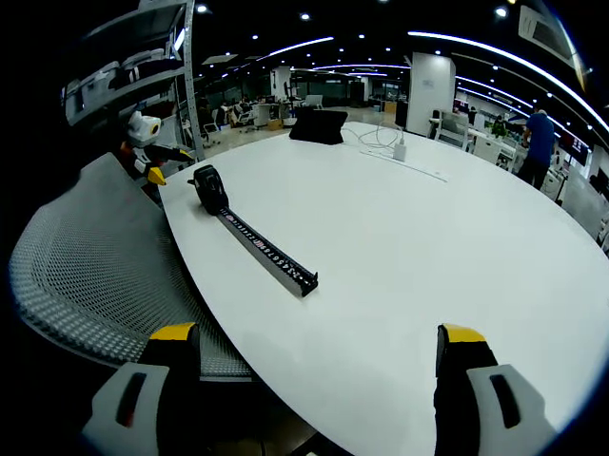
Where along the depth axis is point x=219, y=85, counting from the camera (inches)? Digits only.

169.3

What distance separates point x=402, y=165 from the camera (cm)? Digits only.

54.8

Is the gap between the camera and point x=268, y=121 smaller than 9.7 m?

Yes.

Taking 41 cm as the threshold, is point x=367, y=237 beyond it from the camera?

No.

